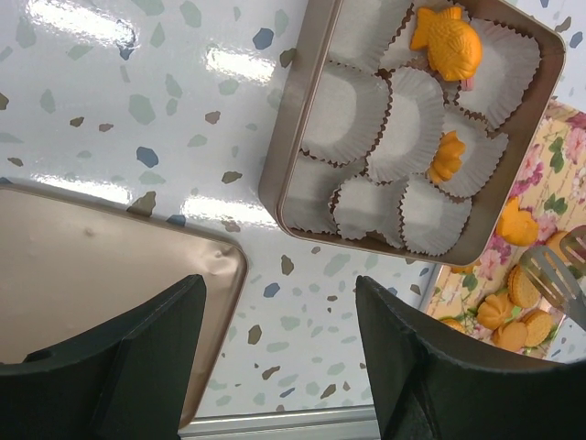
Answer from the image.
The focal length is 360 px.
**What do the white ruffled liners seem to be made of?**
Pleated paper

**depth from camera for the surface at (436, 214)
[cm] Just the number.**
33.4

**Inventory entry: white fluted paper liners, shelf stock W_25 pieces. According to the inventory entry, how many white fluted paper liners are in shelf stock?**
The entry lists W_25 pieces in shelf stock.

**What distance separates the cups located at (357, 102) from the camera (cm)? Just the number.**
27.4

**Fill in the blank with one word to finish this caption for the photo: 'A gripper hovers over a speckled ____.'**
Countertop

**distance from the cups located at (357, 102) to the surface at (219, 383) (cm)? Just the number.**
27.1

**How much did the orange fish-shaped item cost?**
The photo doesn't show a price, so I can't tell what it cost.

